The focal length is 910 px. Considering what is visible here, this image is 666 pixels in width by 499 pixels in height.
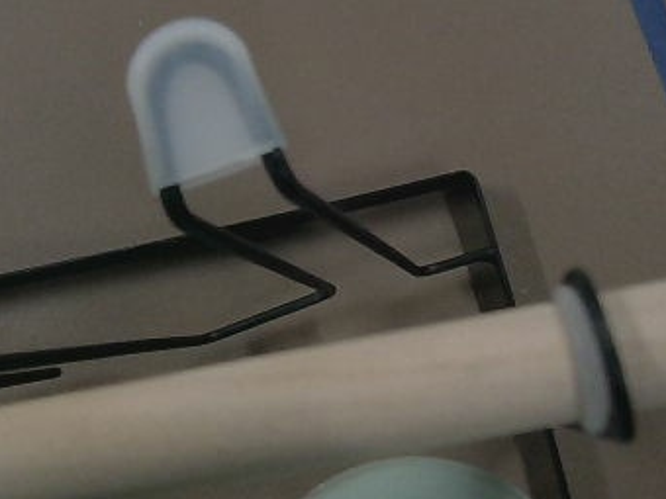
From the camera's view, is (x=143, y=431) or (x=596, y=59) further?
(x=596, y=59)

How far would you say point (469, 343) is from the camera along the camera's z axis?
0.334 ft

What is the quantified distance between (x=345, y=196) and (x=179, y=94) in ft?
0.54

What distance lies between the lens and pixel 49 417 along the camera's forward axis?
108 millimetres

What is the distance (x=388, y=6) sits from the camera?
1.004ft

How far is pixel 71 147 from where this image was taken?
315 mm

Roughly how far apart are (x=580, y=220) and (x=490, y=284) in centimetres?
3.5

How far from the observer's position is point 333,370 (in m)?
0.10

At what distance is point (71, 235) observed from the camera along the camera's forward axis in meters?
0.31

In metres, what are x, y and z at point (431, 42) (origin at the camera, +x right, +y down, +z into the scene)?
(0.033, -0.070, 0.302)

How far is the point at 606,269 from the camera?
282mm

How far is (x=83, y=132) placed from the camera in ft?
1.03

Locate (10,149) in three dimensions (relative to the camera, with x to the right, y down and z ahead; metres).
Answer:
(-0.112, -0.035, 0.318)

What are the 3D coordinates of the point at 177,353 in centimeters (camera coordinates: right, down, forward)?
(-5.0, 3.3, 29.8)

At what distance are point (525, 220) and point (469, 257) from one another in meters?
0.02

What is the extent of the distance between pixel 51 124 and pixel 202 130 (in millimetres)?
202

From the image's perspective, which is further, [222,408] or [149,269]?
[149,269]

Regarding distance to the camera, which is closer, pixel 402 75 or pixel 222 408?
pixel 222 408

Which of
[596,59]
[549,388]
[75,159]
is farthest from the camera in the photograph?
[75,159]

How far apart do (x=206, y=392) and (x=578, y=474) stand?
0.646ft

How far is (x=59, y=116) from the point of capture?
318 millimetres

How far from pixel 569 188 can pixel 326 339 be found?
91 mm

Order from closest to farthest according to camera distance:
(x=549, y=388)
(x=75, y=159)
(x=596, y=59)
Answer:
(x=549, y=388), (x=596, y=59), (x=75, y=159)
